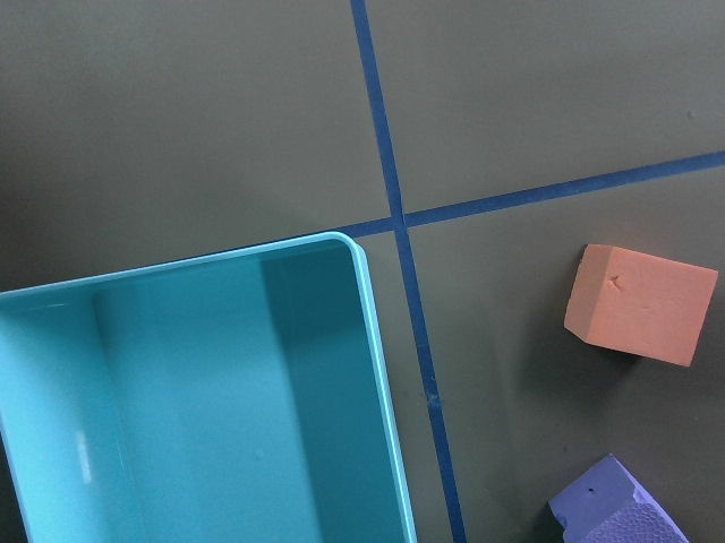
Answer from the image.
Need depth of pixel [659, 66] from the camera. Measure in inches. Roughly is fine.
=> 14
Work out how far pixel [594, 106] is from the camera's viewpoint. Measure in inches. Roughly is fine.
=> 14
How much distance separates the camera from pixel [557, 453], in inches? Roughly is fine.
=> 15
